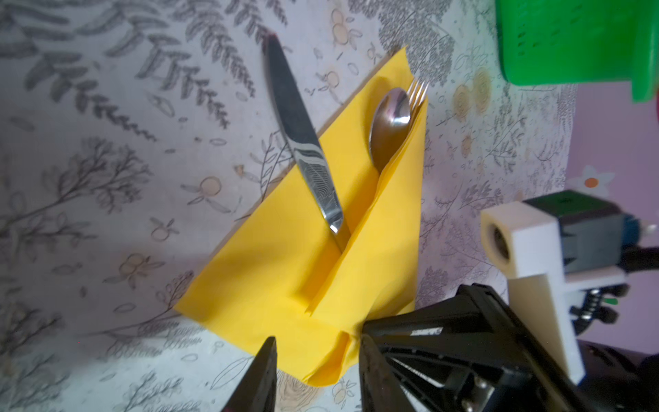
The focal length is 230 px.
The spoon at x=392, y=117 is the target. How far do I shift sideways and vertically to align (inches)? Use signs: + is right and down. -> [1.9, -2.9]
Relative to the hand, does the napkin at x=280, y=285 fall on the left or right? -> left
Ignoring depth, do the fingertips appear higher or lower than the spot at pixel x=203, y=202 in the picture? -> lower
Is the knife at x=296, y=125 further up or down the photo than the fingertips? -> up
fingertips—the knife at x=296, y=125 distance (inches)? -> 4.0
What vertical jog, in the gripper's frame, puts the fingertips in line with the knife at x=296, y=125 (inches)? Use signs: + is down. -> -2.9
